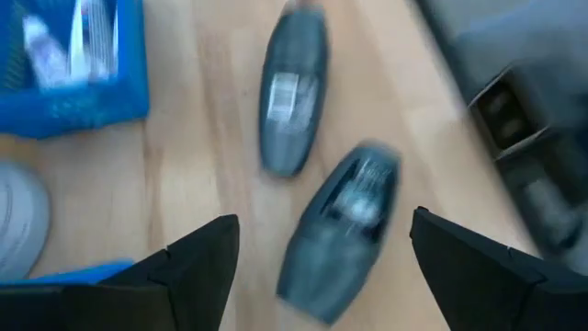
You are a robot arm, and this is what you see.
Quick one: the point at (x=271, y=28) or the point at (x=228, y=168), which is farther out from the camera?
the point at (x=271, y=28)
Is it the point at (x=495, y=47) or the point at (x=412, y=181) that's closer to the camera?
the point at (x=412, y=181)
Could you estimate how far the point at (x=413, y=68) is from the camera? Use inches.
9.0in
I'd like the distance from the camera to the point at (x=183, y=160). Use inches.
8.0in
